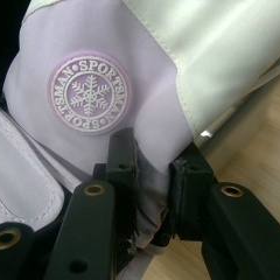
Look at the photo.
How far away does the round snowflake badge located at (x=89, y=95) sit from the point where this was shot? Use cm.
8.6 cm

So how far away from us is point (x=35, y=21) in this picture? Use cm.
8.3 cm

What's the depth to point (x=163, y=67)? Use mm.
88 mm

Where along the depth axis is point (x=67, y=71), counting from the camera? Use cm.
8.4 cm

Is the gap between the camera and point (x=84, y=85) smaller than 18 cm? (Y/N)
Y

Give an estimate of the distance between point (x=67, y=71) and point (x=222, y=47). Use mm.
50 mm

